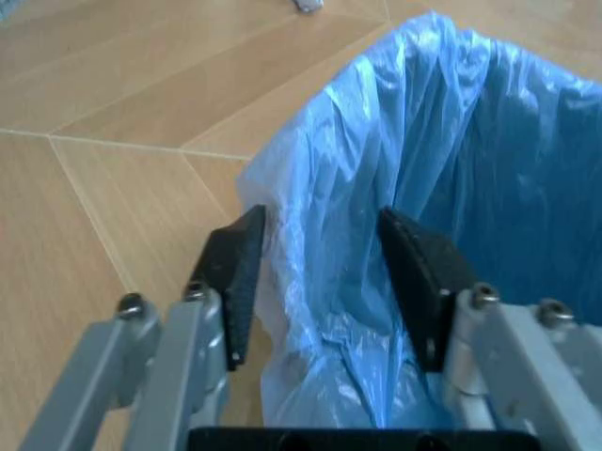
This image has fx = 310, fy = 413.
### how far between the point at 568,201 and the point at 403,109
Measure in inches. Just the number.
4.8

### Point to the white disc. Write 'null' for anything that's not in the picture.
null

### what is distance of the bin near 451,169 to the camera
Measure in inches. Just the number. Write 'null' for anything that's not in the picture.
9.1

